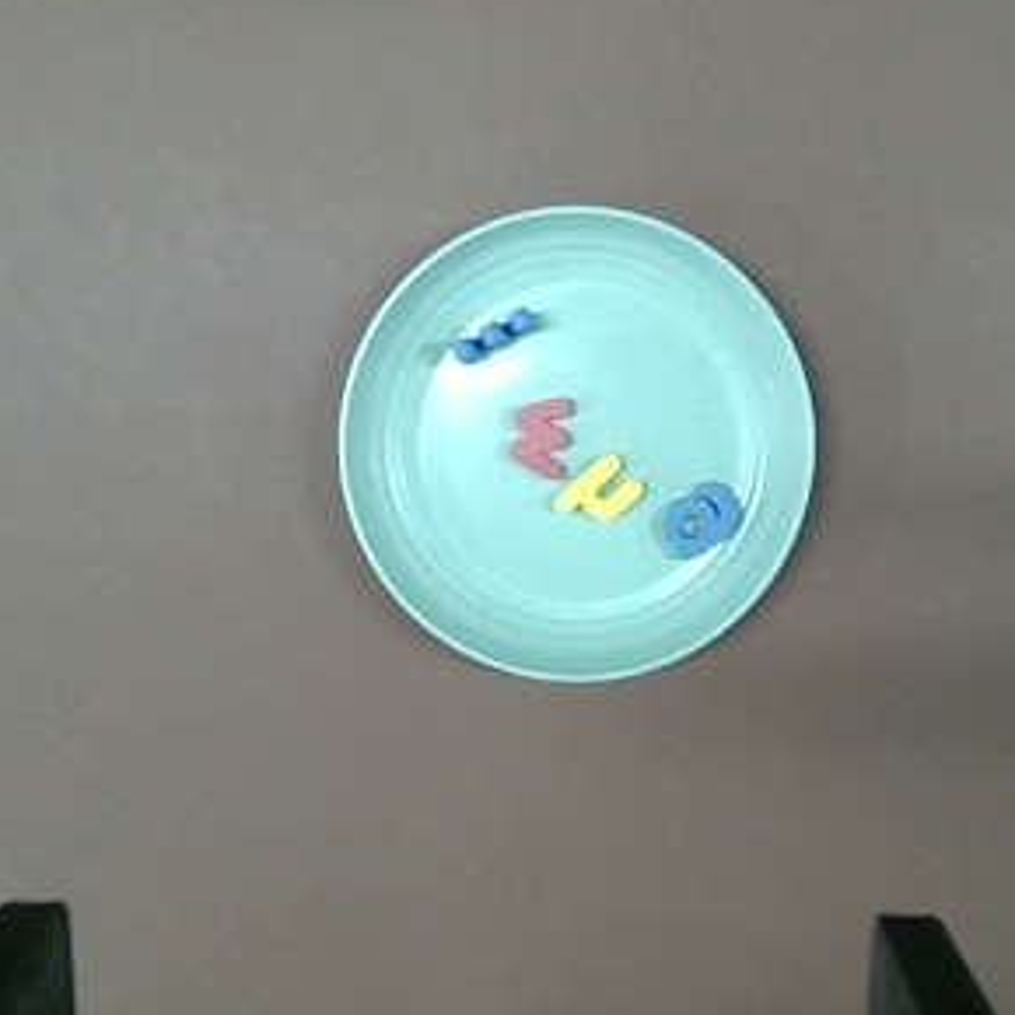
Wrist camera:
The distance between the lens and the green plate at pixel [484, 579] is 59.1 centimeters.
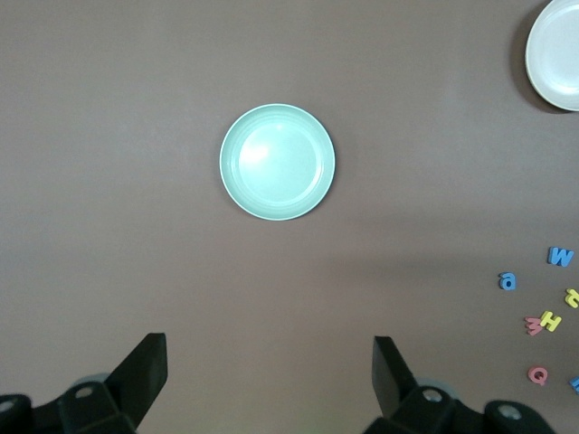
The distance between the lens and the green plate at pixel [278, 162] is 62.4 centimeters.
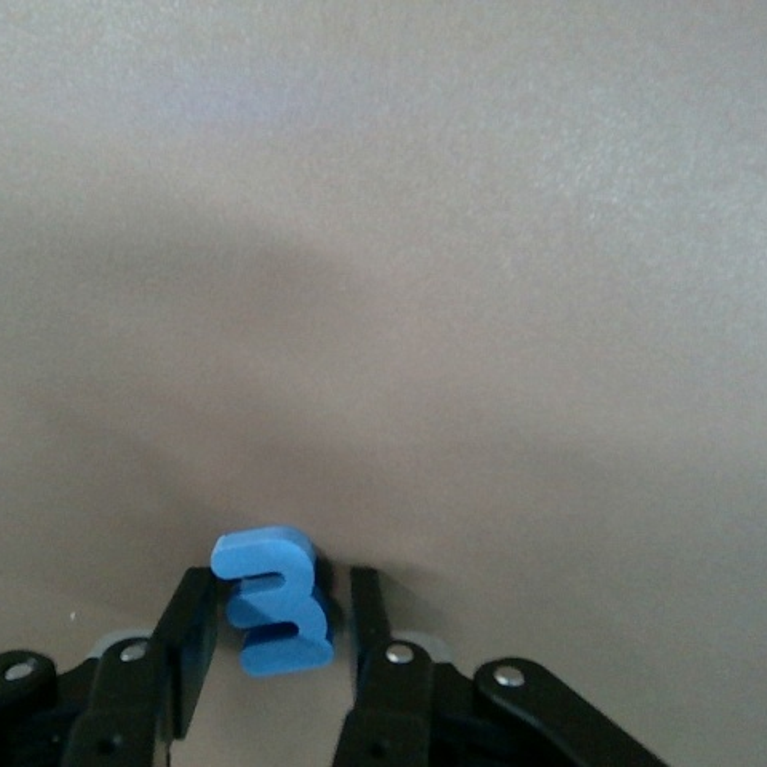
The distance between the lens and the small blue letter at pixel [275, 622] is 15.5 centimeters.
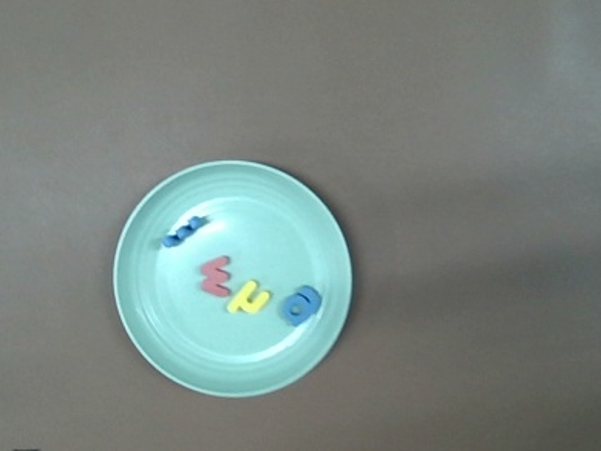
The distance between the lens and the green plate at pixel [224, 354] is 52.7 centimeters.
